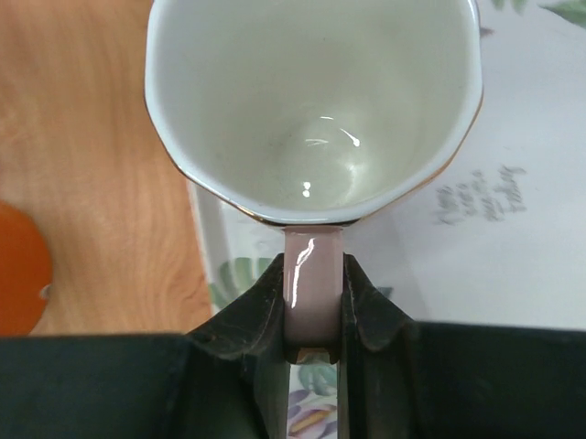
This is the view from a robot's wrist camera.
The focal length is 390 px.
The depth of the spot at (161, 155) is 8.9 in.
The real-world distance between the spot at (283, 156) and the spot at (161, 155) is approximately 3.6 in.
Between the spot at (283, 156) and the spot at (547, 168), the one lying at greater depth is the spot at (547, 168).
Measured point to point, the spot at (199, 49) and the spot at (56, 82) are 6.0 in apart.
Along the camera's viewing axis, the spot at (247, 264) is 8.5 in out.
